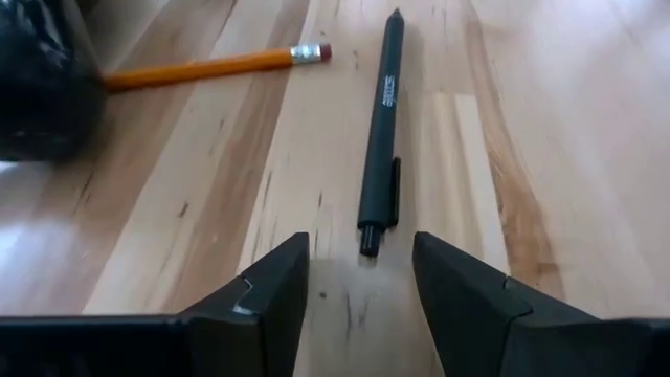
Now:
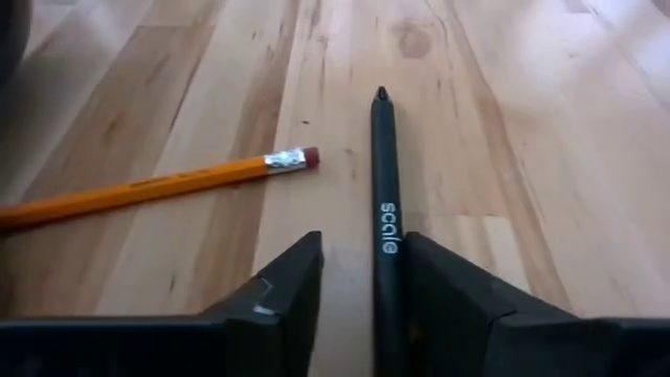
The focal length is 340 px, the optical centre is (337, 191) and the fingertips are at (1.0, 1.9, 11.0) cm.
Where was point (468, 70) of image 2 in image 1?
[460, 1]
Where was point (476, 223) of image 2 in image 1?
[449, 99]
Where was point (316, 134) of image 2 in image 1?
[330, 41]
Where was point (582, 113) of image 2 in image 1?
[548, 32]
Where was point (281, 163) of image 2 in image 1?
[302, 55]
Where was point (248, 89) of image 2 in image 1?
[280, 8]
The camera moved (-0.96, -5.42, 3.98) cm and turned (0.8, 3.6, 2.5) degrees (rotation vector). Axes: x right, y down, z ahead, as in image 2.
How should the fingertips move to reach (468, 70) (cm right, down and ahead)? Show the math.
Match in image 1: (460, 1)
Lens distortion: small
With the camera's turn undone = (460, 1) rotated by (-0.8, -3.6, -2.5) degrees = (428, 6)
Disparity in y = 6 - 70 = -64 px
Pixels from centre = 6 - 191 = -185 px
Depth = (focal length · move down - pixels from centre · move ahead) / disparity = (340 · (-5.42) - (-185) · 3.98) / (-64) = (-1842.8 - (-736.3)) / (-64) = -1106.5 / (-64) = 17.3 cm
Right of the camera = (x - centre x) · depth / focal length = (468 - 337) · 17.3 / 340 = 6.7 cm
Down from the camera = (y - centre y) · depth / focal length = (70 - 191) · 17.3 / 340 = -6.2 cm
From the fingertips = (right, down, depth) - fingertips = (6.7, -6.2, 17.3) - (1.0, 1.9, 11.0) = (5.7, -8.1, 6.3) cm
If I closed now, would that point be between the fingertips? no
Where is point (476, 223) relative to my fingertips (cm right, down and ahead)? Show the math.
Match in image 1: (449, 99)
Lens distortion: small
With the camera's turn undone = (449, 99) rotated by (-0.8, -3.6, -2.5) degrees = (422, 101)
Disparity in y = 101 - 223 = -122 px
Pixels from centre = 101 - 191 = -90 px
Depth = (focal length · move down - pixels from centre · move ahead) / disparity = (340 · (-5.42) - (-90) · 3.98) / (-122) = (-1842.8 - (-358.2)) / (-122) = -1484.6 / (-122) = 12.2 cm
Right of the camera = (x - centre x) · depth / focal length = (476 - 337) · 12.2 / 340 = 5.0 cm
Down from the camera = (y - centre y) · depth / focal length = (223 - 191) · 12.2 / 340 = 1.1 cm
From the fingertips = (right, down, depth) - fingertips = (5.0, 1.1, 12.2) - (1.0, 1.9, 11.0) = (4.0, -0.8, 1.2) cm
If I closed now, would that point be between the fingertips? maybe
